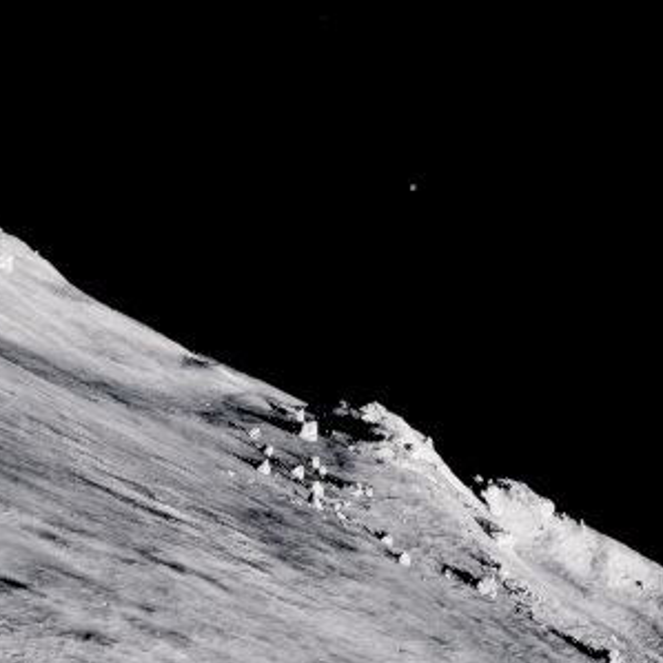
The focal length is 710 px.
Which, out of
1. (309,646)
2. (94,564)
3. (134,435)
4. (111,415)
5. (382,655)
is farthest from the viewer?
(111,415)

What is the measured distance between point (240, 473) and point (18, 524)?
3897 centimetres

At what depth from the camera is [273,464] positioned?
73.2 meters

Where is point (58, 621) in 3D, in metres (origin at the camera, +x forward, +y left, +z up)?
(8.30, 3.10, -3.33)

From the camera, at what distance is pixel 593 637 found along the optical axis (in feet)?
219

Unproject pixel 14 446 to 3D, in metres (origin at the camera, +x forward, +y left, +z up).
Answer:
(16.33, 7.13, -2.62)

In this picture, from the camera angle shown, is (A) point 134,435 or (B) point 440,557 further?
(B) point 440,557

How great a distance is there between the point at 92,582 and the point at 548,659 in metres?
34.9

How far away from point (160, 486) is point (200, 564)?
8.02 metres

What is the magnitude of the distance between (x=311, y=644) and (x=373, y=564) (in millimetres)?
24223

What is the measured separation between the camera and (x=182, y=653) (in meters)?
9.67

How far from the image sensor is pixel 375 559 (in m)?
40.8

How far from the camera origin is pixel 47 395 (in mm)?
29938

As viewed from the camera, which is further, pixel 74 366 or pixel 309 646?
pixel 74 366

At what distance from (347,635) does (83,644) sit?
10.6 m

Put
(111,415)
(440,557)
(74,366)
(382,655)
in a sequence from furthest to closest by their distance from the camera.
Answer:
1. (74,366)
2. (440,557)
3. (111,415)
4. (382,655)

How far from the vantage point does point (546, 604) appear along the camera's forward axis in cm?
7136

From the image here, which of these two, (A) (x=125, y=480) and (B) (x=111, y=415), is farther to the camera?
(B) (x=111, y=415)

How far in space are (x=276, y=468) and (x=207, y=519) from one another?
49.3 meters

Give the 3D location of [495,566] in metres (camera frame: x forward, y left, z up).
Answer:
(73.08, -16.99, -24.30)

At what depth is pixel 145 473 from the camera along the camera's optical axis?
24214 millimetres

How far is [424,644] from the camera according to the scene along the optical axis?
72.9 ft

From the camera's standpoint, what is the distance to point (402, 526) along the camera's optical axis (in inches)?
2825
